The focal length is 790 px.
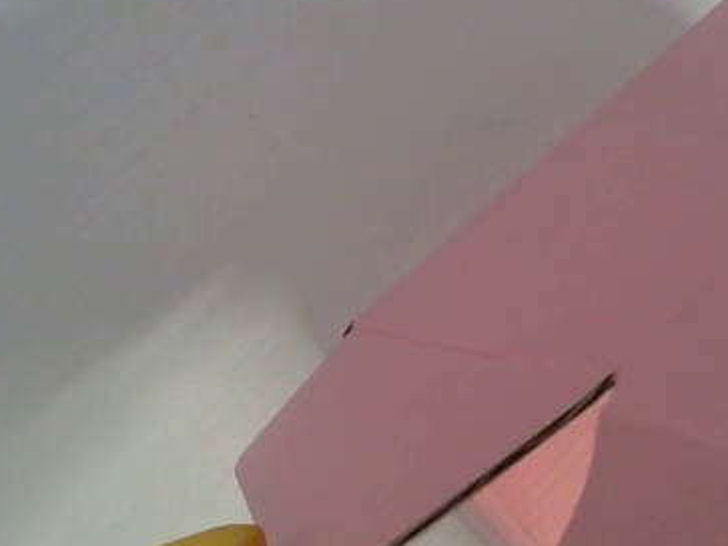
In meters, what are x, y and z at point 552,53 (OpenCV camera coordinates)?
(0.057, -0.067, 0.233)

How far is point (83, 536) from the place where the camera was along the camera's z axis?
0.636 feet

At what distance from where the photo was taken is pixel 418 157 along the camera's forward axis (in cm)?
22.2

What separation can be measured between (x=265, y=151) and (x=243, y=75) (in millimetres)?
22

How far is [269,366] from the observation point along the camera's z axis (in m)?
0.207

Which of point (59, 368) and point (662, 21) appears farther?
point (662, 21)

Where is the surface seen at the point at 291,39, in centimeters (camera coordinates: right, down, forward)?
(-2.0, -6.5, 22.2)

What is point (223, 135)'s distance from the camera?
215 mm

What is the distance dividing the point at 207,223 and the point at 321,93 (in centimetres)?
4.8

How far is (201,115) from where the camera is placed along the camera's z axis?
21.5 cm

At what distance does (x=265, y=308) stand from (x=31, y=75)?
8.4 cm

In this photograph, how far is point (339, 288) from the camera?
0.697ft

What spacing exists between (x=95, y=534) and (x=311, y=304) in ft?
0.248

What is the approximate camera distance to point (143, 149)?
0.693 ft

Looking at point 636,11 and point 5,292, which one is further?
point 636,11

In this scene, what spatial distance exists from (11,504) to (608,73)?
20.0 cm

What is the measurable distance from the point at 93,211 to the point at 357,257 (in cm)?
6.8

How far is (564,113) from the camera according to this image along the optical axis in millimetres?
231

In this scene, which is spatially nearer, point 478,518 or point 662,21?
point 478,518

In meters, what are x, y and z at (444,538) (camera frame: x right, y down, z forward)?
(0.021, 0.070, 0.205)

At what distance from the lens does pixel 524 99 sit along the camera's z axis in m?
0.230
